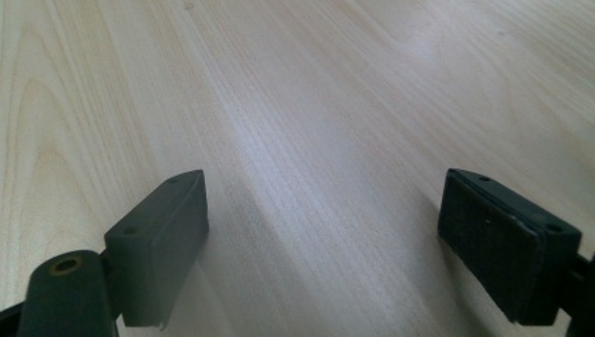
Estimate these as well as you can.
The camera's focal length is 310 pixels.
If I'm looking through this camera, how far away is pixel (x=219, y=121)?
126 millimetres or so.
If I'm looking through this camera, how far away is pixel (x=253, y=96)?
133 millimetres or so.
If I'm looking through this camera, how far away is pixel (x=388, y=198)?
110 millimetres or so.
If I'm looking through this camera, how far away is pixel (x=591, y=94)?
132 millimetres or so.
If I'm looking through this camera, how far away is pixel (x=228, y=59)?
144 millimetres or so.
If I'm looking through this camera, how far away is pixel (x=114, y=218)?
106 millimetres or so.
